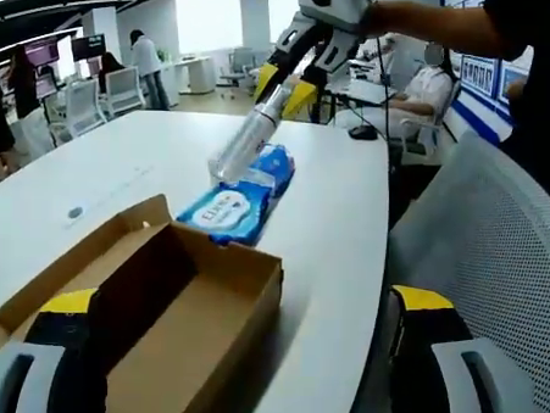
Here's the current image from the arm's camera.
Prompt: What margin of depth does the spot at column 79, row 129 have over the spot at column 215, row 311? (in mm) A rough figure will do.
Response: About 1708 mm.

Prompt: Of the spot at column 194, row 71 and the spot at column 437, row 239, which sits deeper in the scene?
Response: The spot at column 194, row 71.

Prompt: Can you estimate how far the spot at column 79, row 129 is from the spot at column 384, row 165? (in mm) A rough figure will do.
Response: About 2751 mm.

